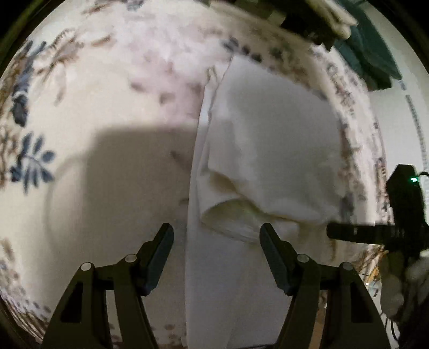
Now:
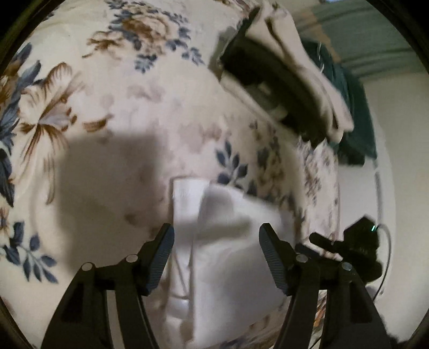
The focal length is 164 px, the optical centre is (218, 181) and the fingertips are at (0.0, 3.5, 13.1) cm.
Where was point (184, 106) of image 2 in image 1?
[180, 16]
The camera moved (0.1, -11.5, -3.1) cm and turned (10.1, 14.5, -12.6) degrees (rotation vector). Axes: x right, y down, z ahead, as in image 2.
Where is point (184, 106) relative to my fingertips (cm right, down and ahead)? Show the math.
Match in image 1: (180, 16)
Lens distortion: too large to triangulate
Estimated depth ≈ 19.4 cm
Right of the camera ≈ -4.4 cm
Down from the camera ≈ -9.7 cm
Offset = (right, down, depth) - fingertips = (-4.4, -9.7, 19.4) - (0.0, 3.5, 13.1) = (-4.4, -13.2, 6.3) cm
Between the fingers? no
